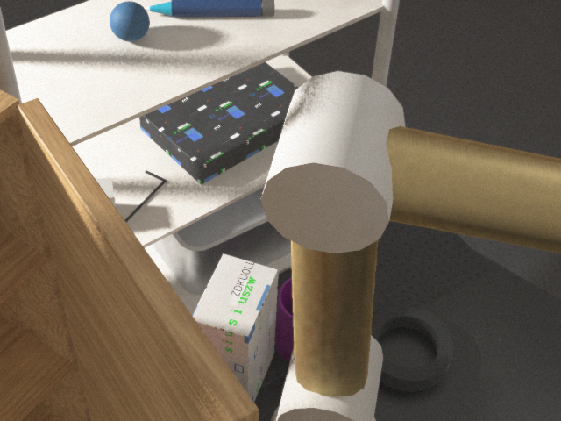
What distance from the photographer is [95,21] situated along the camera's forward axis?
3.076ft

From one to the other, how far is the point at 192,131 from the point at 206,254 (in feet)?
0.511

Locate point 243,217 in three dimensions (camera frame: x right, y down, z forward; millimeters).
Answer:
(-51, 9, 1251)

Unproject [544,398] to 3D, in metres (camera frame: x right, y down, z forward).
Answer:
(0.316, 0.225, 1.084)

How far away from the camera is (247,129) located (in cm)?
106.2

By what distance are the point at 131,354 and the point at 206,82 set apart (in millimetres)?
393

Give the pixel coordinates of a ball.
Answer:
[129,21]

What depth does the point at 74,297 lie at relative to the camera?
0.642 metres

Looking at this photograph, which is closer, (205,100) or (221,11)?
(221,11)

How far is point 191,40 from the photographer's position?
36.28 inches

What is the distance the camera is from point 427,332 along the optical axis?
1133 mm

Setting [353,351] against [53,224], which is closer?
[53,224]

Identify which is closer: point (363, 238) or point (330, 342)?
point (363, 238)

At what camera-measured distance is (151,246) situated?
3.981 ft

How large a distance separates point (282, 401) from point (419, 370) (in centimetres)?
23.5

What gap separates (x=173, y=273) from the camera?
1179 mm

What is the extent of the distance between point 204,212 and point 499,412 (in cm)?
42.0

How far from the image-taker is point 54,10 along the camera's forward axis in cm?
295.2
